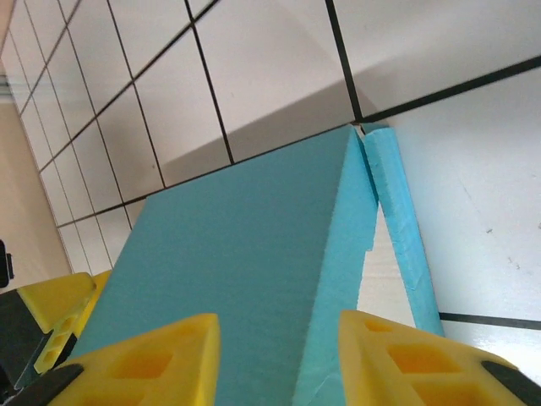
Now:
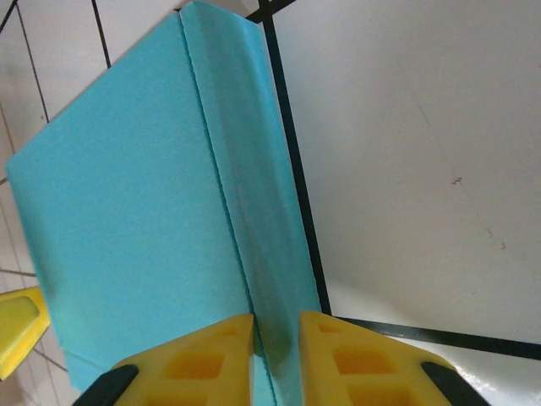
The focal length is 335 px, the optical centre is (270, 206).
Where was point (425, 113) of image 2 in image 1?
[468, 193]
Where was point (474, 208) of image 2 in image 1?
[500, 246]
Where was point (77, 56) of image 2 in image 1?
[194, 127]
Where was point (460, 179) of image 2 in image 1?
[491, 230]
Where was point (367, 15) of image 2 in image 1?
[430, 135]
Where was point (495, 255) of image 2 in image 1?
[514, 272]
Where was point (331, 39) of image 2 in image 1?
[407, 145]
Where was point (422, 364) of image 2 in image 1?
on the gripper
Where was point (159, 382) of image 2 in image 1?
on the gripper
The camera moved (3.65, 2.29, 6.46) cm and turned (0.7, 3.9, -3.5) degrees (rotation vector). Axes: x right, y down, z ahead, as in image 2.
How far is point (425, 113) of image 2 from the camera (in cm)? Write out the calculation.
Same point in image 1: (468, 193)
Lens distortion: small
Without the rotation = (468, 193) rotated by (-0.7, -3.9, 3.5) degrees = (439, 208)
Disparity in y = 208 - 113 = 95 px
Pixels from centre = 208 - 206 = 2 px
Depth = (focal length · move down - pixels from centre · move ahead) / disparity = (335 · 2.29 - 2 · 6.46) / 95 = (767.15 - 12.92) / 95 = 754.23 / 95 = 7.9 cm
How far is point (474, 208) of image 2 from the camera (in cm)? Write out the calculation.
Same point in image 1: (500, 246)
Lens distortion: small
Without the rotation = (500, 246) rotated by (-0.7, -3.9, 3.5) degrees = (465, 261)
Disparity in y = 261 - 208 = 53 px
Pixels from centre = 261 - 206 = 55 px
Depth = (focal length · move down - pixels from centre · move ahead) / disparity = (335 · 2.29 - 55 · 6.46) / 53 = (767.15 - 355.3) / 53 = 411.85 / 53 = 7.8 cm
